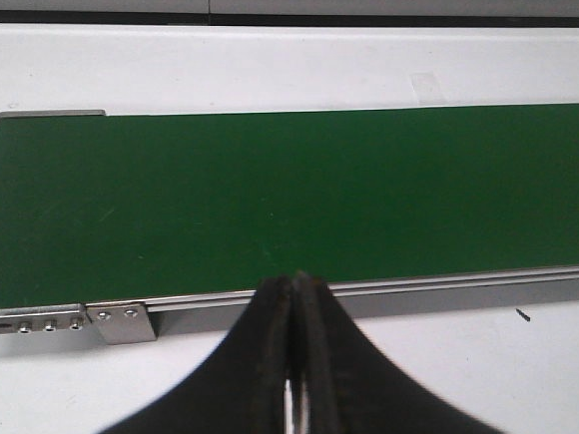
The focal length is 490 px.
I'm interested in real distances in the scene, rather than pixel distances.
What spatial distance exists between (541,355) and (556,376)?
17 mm

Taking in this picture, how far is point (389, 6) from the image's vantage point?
54.8 cm

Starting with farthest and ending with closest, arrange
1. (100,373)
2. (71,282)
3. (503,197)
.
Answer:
(503,197)
(100,373)
(71,282)

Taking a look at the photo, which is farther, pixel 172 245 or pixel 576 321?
pixel 576 321

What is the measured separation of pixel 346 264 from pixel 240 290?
7.2cm

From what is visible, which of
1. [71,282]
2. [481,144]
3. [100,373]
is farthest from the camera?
[481,144]

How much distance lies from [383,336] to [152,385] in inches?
6.67

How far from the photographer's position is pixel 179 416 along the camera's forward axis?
0.212 ft

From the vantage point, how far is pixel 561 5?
0.566 metres

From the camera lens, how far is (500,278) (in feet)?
1.105

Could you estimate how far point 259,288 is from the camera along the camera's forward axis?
4.39 inches

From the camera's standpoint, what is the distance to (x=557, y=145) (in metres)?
0.394

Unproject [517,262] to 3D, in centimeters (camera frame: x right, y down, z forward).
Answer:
(15.4, 3.1, 33.4)

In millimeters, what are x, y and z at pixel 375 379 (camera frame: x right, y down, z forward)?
(13, 24, 75)

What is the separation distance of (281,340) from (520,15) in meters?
0.617

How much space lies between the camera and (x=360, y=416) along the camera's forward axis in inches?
2.58

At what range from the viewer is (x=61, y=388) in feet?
1.095

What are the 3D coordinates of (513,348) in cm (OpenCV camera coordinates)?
(16.9, 9.9, 37.7)

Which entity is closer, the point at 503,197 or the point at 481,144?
the point at 503,197

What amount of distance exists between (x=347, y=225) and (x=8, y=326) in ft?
0.715

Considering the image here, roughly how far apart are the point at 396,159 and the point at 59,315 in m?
0.253

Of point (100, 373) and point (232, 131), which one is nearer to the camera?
point (100, 373)

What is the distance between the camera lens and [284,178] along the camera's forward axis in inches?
13.97
